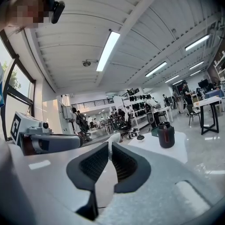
depth offset the spot at pixel (128, 108) relative to the cup near (166, 135)	301 centimetres
foreground pick, the spot at pixel (119, 78) vs the spot at pixel (74, 90)	the spot at pixel (74, 90)
real distance the cup near (166, 135) to the spot at pixel (74, 90)	322 centimetres
the spot at pixel (109, 112) distance from lens	426 centimetres
depth at the spot at pixel (49, 95)	166 centimetres
the spot at pixel (130, 78) or the spot at pixel (169, 132) farther away	the spot at pixel (130, 78)
